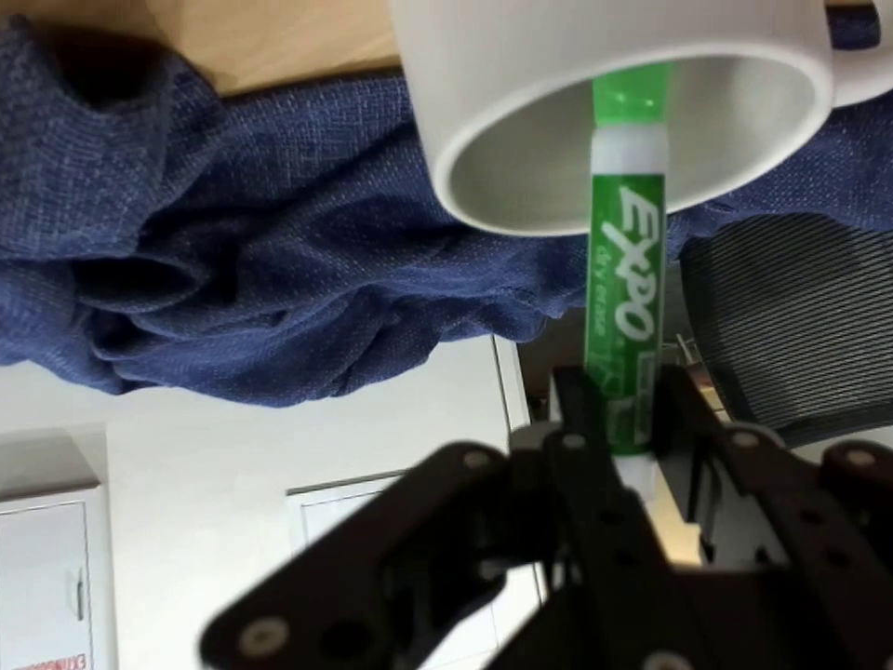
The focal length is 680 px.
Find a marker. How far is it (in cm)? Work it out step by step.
Position in the image: (628, 270)
Edges: (588, 257), (664, 260)
Span in pixels = √((664 - 588)² + (260 - 257)²) = 76 px
Physical span ≈ 1.7 cm
Depth = focal length × physical span / span in pixels = 680 × 1.7 / 76 = 15.2 cm
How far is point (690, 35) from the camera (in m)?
0.125
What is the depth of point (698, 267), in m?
1.039
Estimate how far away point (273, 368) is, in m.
0.497
